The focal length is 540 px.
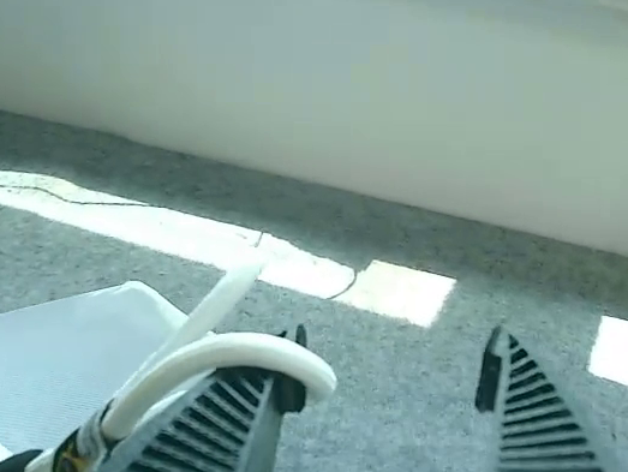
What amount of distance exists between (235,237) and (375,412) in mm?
217

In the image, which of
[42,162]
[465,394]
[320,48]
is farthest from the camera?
[42,162]

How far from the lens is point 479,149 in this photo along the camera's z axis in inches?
21.00

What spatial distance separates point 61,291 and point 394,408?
0.910 ft

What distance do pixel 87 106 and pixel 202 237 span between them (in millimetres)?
242

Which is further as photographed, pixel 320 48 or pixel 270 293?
pixel 320 48

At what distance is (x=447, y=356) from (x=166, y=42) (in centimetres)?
40.8

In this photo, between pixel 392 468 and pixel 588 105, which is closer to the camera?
pixel 392 468

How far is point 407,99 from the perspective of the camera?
1.714 feet

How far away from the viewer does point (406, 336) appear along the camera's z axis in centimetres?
44.2

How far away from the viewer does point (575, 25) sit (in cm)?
44.3

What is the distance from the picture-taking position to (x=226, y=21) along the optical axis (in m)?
0.525

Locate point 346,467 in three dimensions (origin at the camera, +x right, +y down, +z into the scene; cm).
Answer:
(2.1, 15.0, 35.1)

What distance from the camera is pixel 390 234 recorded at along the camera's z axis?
0.545m

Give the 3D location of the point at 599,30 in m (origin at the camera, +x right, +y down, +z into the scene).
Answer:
(0.238, -0.171, 0.440)

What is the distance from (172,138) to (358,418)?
39.3 centimetres

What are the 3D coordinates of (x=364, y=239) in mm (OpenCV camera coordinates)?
(50, 4, 536)

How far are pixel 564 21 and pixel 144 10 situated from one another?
389mm

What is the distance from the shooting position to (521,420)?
0.091 meters

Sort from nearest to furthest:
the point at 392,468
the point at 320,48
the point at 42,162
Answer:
the point at 392,468, the point at 320,48, the point at 42,162

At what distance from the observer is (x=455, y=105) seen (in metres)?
0.513

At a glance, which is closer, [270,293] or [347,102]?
[270,293]

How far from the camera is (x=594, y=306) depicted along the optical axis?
0.492 metres
